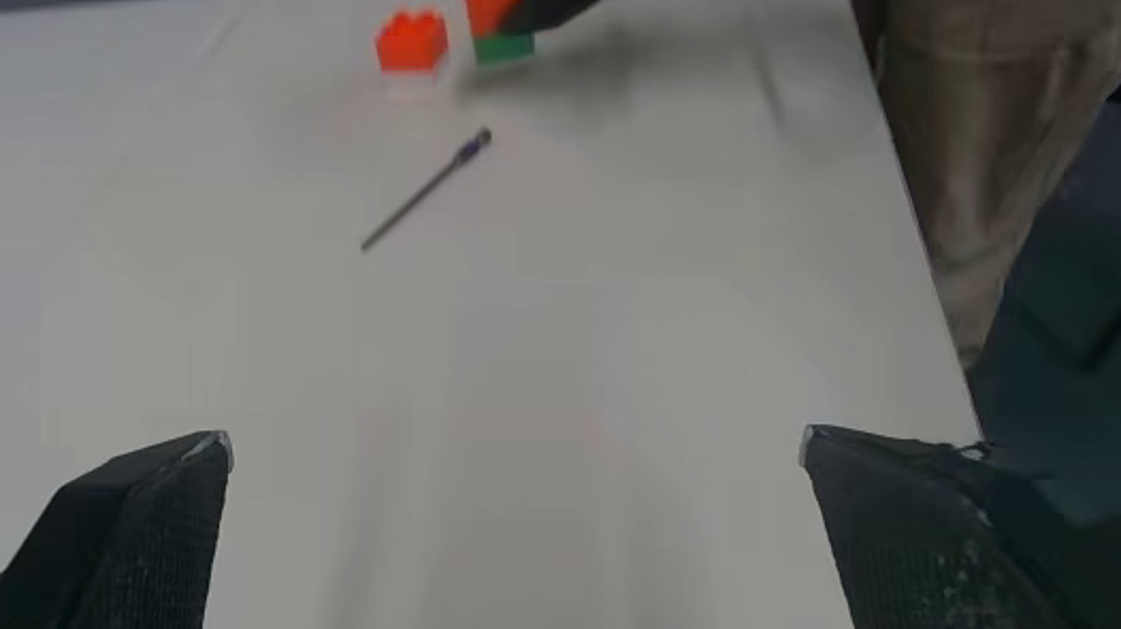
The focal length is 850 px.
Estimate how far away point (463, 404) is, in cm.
31.0
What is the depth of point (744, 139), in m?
0.406
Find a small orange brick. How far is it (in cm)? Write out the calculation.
Position in the image: (412, 41)
Edge pixels: (376, 41), (448, 41)
Apparent size = 448 - 376 = 72 px
Physical size ≈ 4.3 cm
Distance = focal length · physical size / apparent size = 850 · 4.3 / 72 = 50.8 cm
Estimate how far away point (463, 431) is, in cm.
30.1
